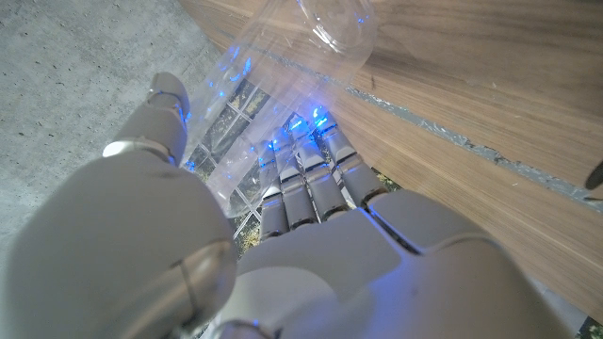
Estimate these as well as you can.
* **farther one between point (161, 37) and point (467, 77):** Point (161, 37).
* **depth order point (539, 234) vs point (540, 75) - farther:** Point (539, 234).
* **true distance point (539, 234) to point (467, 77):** 207 mm.
